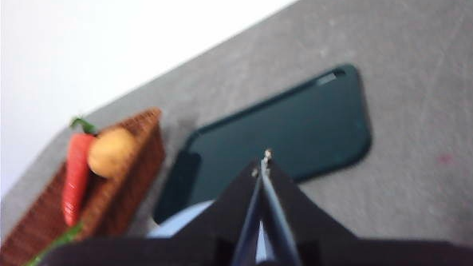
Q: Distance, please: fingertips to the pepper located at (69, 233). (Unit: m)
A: 0.437 meters, roughly.
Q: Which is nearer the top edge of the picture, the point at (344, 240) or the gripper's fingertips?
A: The gripper's fingertips are nearer the top of the picture than the point at (344, 240).
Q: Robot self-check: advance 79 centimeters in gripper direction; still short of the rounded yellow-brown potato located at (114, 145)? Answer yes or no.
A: no
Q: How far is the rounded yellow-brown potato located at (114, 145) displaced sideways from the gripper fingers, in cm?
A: 20.7 centimeters to the left.
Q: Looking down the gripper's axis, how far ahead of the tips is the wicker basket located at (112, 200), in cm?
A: About 22.8 centimeters.
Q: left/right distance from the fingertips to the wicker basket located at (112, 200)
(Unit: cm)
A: 16.9 centimeters to the left.
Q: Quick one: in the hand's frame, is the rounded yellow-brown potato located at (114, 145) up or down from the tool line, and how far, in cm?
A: Move 17.4 centimeters down.
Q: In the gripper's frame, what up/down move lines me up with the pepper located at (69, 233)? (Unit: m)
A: Move 0.257 meters down.
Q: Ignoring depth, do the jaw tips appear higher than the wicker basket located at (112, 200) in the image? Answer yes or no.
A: Yes.
